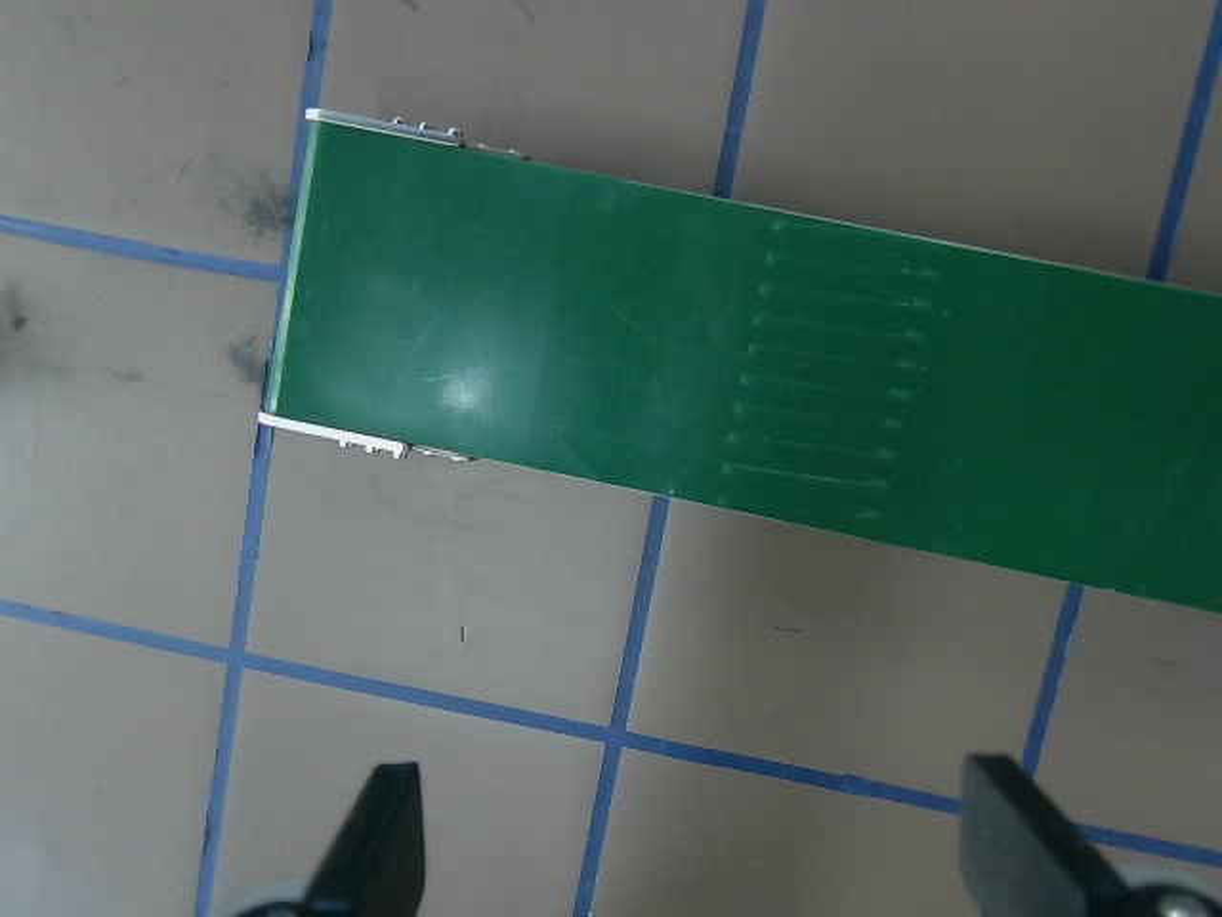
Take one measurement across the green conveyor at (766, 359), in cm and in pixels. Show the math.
Actual size ≈ 14.5 cm
Edge pixels: (738, 508), (794, 215)
Size in the image = √((794 - 738)² + (508 - 215)²) = 298 px
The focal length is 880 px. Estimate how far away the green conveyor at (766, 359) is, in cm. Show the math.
Distance = focal length · actual size / size in the image = 880 · 14.5 / 298 = 42.8 cm
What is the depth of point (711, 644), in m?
0.524
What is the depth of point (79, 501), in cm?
54.7
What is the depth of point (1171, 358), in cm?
41.7
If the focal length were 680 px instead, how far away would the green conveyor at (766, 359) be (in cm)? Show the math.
Distance = focal length · actual size / size in the image = 680 · 14.5 / 298 = 33.1 cm
